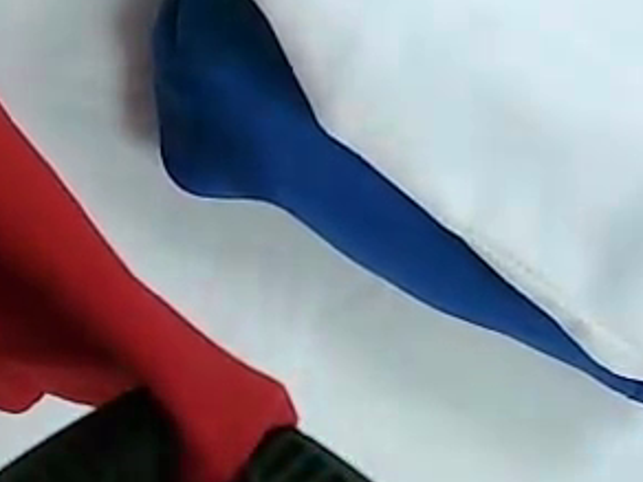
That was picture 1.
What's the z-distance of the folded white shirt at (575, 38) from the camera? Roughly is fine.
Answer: 18 centimetres
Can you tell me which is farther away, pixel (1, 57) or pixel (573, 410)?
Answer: Pixel (573, 410)
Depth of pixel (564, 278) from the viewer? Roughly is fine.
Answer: 19 centimetres
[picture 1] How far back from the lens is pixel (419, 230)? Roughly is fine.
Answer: 21 centimetres
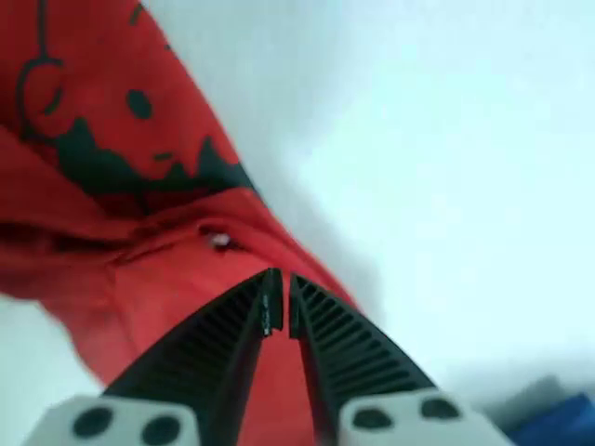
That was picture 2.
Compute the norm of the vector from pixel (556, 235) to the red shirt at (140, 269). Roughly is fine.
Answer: 17 centimetres
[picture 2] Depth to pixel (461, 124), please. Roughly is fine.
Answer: 17 centimetres
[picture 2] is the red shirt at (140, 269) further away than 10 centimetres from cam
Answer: Yes
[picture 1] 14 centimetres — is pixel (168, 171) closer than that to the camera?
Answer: No
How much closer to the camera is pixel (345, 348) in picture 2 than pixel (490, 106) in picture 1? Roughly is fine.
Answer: 8 centimetres
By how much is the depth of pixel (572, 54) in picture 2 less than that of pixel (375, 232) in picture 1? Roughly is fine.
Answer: 5 centimetres
